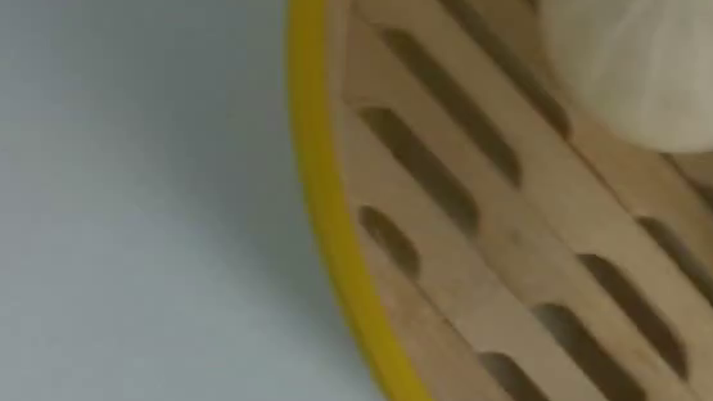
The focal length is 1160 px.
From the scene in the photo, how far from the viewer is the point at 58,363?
0.274 metres

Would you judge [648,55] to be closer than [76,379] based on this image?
Yes

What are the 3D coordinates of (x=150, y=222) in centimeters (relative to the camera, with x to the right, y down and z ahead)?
(-4.7, 0.6, 27.7)

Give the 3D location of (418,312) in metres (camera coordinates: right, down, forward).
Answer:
(0.011, 0.021, 0.220)

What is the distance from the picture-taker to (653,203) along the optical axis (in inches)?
8.92

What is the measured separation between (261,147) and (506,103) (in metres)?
0.068

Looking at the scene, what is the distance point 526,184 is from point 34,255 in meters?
0.119

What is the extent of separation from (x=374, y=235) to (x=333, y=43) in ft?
0.121

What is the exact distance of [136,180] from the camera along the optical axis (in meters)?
0.280

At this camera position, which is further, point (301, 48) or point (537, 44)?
point (537, 44)

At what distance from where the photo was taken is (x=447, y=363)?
0.219 meters

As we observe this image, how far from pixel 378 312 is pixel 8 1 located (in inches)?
5.58

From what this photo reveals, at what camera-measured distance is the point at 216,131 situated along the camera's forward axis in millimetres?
279

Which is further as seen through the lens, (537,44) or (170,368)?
(170,368)

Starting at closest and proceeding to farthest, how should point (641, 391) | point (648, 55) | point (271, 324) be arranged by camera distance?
point (648, 55) < point (641, 391) < point (271, 324)

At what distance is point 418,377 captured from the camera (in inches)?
7.72

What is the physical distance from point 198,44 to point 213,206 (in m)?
0.038

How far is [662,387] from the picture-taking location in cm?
22.0

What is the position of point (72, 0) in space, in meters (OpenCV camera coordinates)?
(-0.065, -0.046, 0.291)

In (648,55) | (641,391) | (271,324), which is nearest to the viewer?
(648,55)

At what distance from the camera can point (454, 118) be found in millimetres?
234

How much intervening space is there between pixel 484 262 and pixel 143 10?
0.365 feet

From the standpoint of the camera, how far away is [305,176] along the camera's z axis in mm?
205
